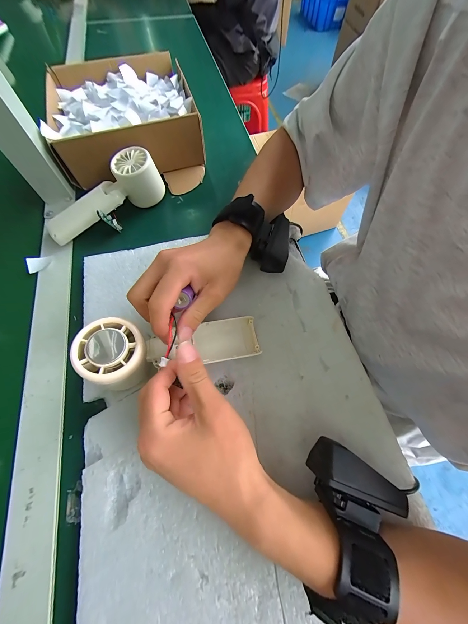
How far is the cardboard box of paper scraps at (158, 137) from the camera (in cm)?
38.3
